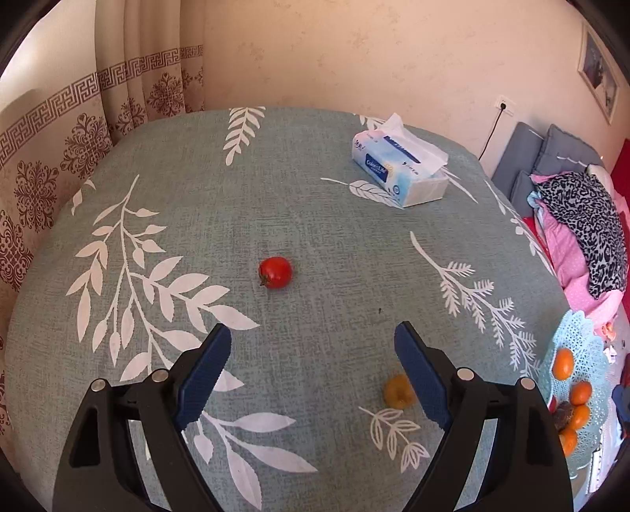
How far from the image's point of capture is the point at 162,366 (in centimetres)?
14.8

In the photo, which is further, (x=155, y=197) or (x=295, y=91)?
(x=295, y=91)

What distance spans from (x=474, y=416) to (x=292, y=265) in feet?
0.622

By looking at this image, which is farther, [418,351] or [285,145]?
[285,145]

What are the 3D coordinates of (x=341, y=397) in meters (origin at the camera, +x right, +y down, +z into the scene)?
(0.021, 0.100, 0.157)

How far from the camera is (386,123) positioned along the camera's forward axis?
31.5cm

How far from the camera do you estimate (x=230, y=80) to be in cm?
75.1

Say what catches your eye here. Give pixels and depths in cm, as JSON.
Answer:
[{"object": "red cherry tomato", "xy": [275, 272], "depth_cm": 19.3}, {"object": "yellowish fruit", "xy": [396, 391], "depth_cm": 14.7}, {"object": "tablecloth", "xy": [315, 221], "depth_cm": 25.5}]

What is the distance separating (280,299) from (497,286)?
261 millimetres

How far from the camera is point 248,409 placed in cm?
14.3

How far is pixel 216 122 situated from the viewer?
34.6cm

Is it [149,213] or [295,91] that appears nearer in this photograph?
[149,213]

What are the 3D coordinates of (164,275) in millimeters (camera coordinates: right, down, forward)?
(-135, 14, 192)

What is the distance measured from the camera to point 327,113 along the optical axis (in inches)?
15.23

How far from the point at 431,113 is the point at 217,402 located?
1303 mm

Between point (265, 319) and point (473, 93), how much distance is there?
138.3 centimetres

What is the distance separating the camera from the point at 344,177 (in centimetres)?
30.9

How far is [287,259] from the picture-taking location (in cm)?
22.3
